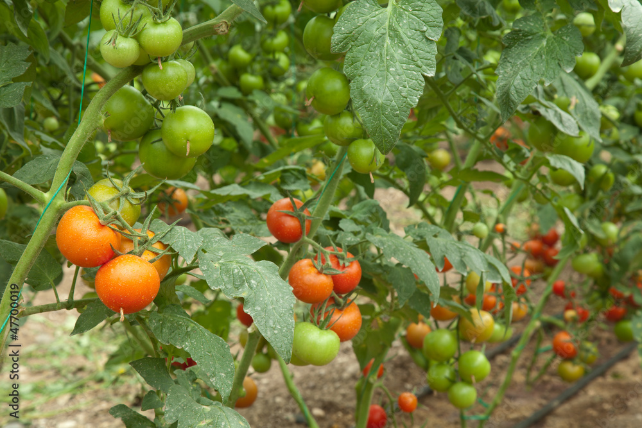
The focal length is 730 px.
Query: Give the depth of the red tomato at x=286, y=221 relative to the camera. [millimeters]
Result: It's about 833 mm away.
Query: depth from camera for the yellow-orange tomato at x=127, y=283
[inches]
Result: Around 24.9 in.
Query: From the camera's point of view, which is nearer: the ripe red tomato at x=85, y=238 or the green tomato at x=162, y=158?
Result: Looks like the ripe red tomato.
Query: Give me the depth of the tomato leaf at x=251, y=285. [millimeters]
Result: Estimated at 668 mm.
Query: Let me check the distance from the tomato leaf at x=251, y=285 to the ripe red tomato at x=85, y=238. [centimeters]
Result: Around 15.1 cm.
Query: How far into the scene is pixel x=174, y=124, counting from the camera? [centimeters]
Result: I'd estimate 69.9 cm.
